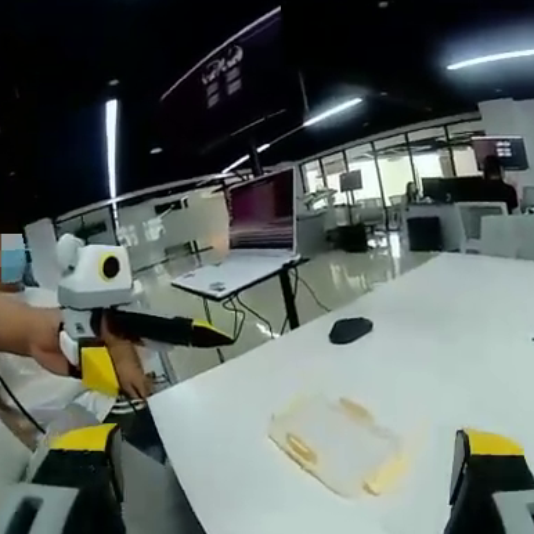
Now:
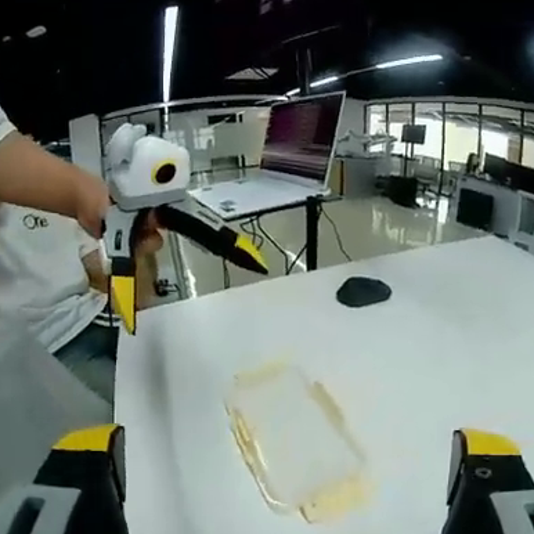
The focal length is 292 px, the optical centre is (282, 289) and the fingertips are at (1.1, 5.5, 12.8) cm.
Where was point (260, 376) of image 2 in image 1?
[293, 408]
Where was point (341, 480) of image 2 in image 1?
[387, 458]
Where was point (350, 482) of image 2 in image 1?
[395, 457]
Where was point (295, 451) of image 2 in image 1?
[342, 450]
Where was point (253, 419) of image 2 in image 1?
[299, 439]
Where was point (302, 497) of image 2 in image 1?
[362, 479]
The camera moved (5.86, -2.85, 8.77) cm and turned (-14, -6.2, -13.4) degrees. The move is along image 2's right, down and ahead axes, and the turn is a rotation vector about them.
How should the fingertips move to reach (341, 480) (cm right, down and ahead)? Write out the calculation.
In image 1: (387, 458)
Lens distortion: large, but it mostly cancels out here
Corrected for the turn = (387, 458) rotated by (14, 6.2, 13.4) degrees = (378, 399)
Shift in y = 399 - 480 = -81 px
Pixels from centre = 399 - 289 = 110 px
Depth = (focal length × move down - pixels from centre × move ahead) / shift = (292 × (-2.85) - 110 × 8.77) / (-81) = (-832.2 - 964.7) / (-81) = -1796.9 / (-81) = 22.2 cm
Right of the camera ≈ 5.4 cm
Down from the camera ≈ 17.5 cm
From the fingertips = (right, down, depth) - fingertips = (5.4, 17.5, 22.2) - (1.1, 5.5, 12.8) = (4.3, 12.0, 9.4) cm
Would closing now pinch that exact spot? no
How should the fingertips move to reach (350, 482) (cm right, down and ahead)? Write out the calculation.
In image 1: (395, 457)
Lens distortion: large, but it mostly cancels out here
Corrected for the turn = (395, 457) rotated by (14, 6.2, 13.4) degrees = (386, 400)
Shift in y = 400 - 482 = -82 px
Pixels from centre = 400 - 289 = 111 px
Depth = (focal length × move down - pixels from centre × move ahead) / shift = (292 × (-2.85) - 111 × 8.77) / (-82) = (-832.2 - 973.47) / (-82) = -1805.67 / (-82) = 22.0 cm
Right of the camera ≈ 6.3 cm
Down from the camera ≈ 17.7 cm
From the fingertips = (right, down, depth) - fingertips = (6.3, 17.7, 22.0) - (1.1, 5.5, 12.8) = (5.2, 12.2, 9.2) cm
Would closing now pinch that exact spot? no
